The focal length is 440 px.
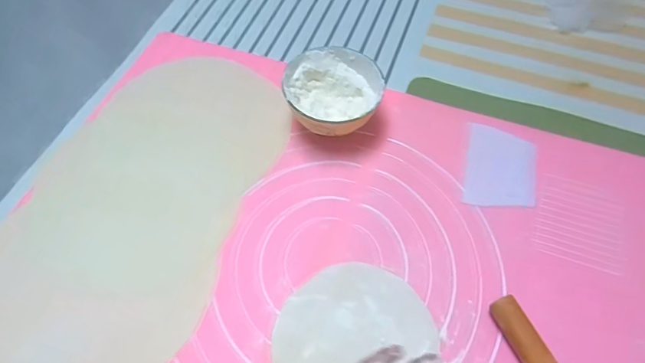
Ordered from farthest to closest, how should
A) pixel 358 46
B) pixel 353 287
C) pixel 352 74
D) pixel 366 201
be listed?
1. pixel 358 46
2. pixel 352 74
3. pixel 366 201
4. pixel 353 287

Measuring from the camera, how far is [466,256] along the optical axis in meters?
0.463

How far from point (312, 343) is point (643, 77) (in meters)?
0.567

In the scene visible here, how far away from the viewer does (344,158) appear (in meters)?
0.524

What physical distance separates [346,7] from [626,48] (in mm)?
405

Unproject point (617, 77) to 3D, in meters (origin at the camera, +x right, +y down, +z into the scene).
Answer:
(0.411, -0.144, 0.609)

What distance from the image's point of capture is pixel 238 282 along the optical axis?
447mm

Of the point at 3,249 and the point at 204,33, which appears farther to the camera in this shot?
the point at 204,33

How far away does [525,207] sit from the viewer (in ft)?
1.590

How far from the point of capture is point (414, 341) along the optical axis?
41.0 centimetres

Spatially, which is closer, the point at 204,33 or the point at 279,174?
the point at 279,174

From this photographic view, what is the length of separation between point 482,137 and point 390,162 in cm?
11.9

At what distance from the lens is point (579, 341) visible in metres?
0.418

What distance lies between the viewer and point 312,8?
66.9 centimetres

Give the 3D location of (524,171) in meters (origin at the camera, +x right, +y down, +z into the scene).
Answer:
(0.231, -0.012, 0.502)

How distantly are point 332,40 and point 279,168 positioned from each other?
231mm

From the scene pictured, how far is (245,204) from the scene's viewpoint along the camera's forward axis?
495 mm

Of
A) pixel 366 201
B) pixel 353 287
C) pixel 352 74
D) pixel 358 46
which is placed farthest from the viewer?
pixel 358 46

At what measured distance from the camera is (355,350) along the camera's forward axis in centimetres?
40.7

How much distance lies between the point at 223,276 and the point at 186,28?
1.275 ft

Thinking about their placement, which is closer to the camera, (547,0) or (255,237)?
(255,237)

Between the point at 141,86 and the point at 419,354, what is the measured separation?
0.432 meters

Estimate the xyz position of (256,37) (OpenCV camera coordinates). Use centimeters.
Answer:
(-9.7, -21.0, 64.1)
